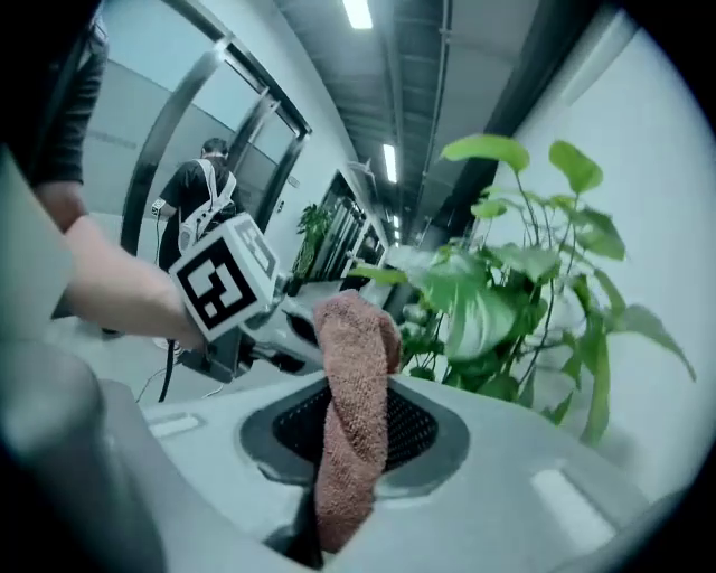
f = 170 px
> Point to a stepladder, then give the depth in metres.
This photo doesn't show any stepladder.
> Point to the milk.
I can't find the milk in this picture.
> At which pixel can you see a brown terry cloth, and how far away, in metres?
column 355, row 409, 0.07 meters
